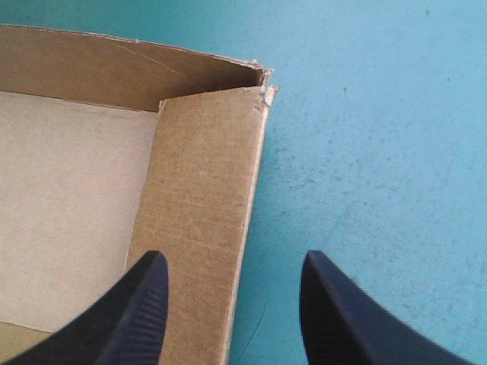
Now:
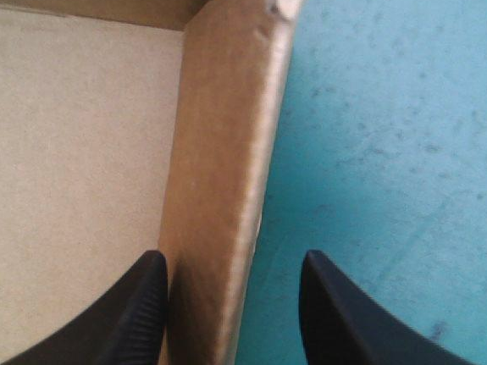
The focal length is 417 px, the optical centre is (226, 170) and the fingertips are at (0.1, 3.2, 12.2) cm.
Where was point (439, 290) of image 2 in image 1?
[350, 257]
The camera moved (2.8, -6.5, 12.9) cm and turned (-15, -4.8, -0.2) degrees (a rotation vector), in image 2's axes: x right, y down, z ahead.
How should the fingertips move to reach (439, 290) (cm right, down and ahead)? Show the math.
In image 1: (350, 257)
Lens distortion: small
Corrected for the turn = (350, 257) rotated by (15, 4.8, 0.2) degrees = (386, 148)
Parallax in y = 148 - 290 = -142 px
Pixels from centre = 148 - 170 = -22 px
Depth = (focal length · move down - pixels from centre · move ahead) / parallax = (417 · (-6.5) - (-22) · 12.9) / (-142) = (-2710.5 - (-283.8)) / (-142) = -2426.7 / (-142) = 17.1 cm
Right of the camera ≈ 8.6 cm
Down from the camera ≈ 4.8 cm
Offset = (right, down, depth) - fingertips = (8.6, 4.8, 17.1) - (0.1, 3.2, 12.2) = (8.5, 1.6, 4.9) cm
Would closing now pinch that exact spot? no
